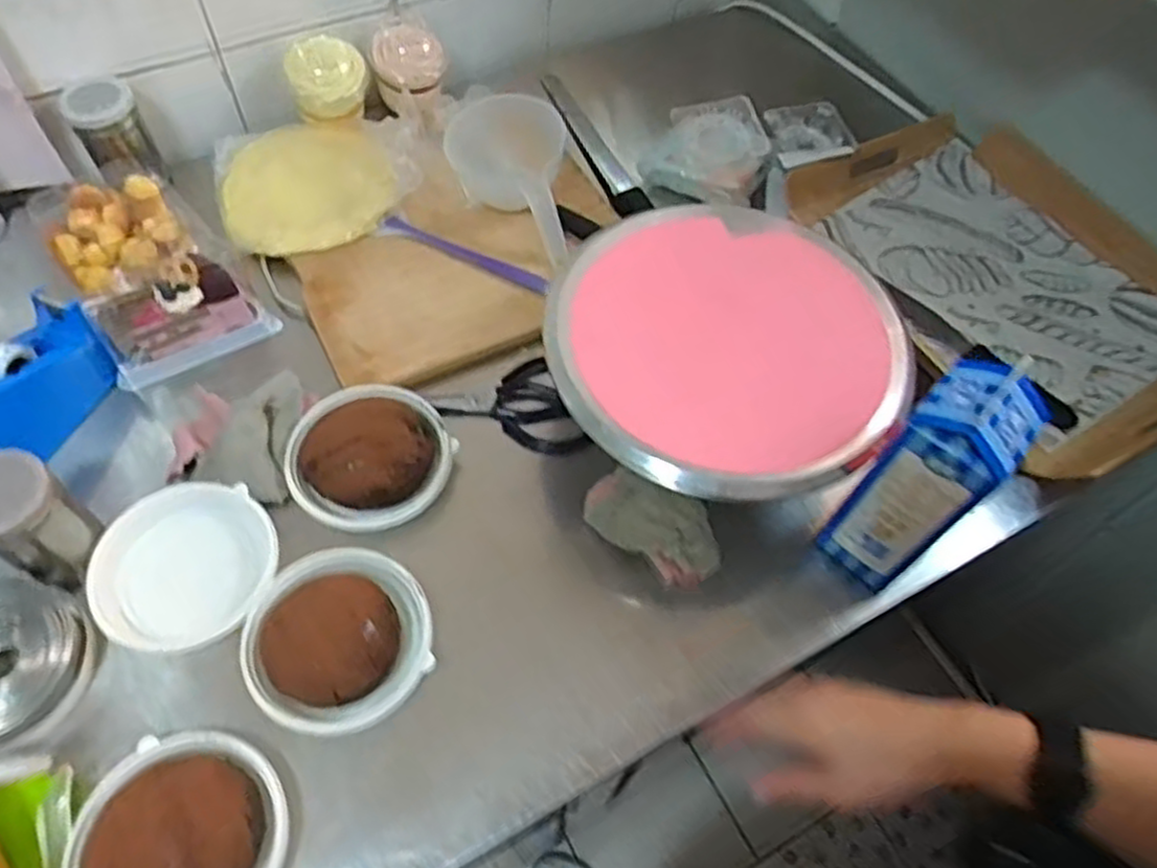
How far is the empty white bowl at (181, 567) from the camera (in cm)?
62.9
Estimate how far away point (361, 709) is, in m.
0.557
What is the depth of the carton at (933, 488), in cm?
58.9
